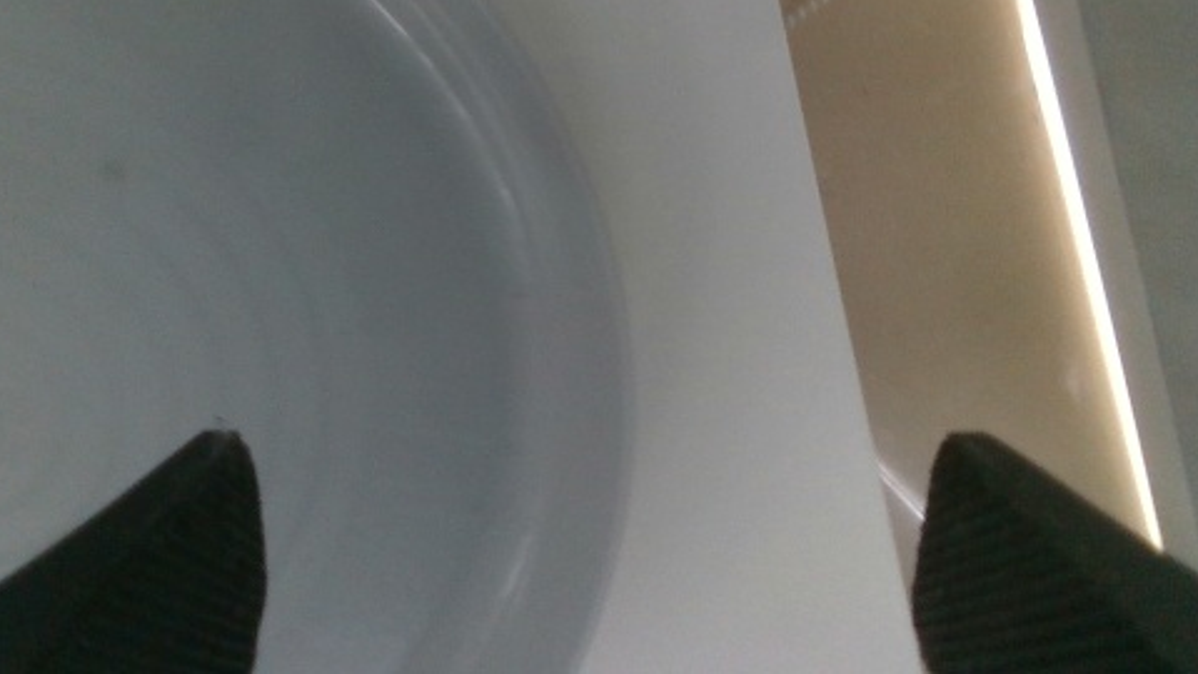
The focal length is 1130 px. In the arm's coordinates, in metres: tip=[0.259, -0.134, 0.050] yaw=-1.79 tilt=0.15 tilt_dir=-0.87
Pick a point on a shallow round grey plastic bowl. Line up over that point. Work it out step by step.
Shallow round grey plastic bowl: at (106, 225)
Where the gripper would land: (536, 328)
Error right in the image ≈ -0.064 m
Error up in the image ≈ 0.020 m
Image right, in the arm's axes = (cos(yaw), sin(yaw)) = (cos(-1.79), sin(-1.79)) = (-0.217, -0.976)
Image up, in the arm's axes = (-sin(yaw), cos(yaw)) = (0.976, -0.217)
Move = error right × image right + error up × image up = -0.064 × (-0.217, -0.976) + 0.020 × (0.976, -0.217) = (0.033, 0.058) m
Target = tip + move = (0.259, -0.134) + (0.033, 0.058) = (0.292, -0.076) m
Distance to move = √(0.033² + 0.058²) = 0.067 m
Already lined up (within 0.02 m)? 0.067 ≥ 0.02, so no
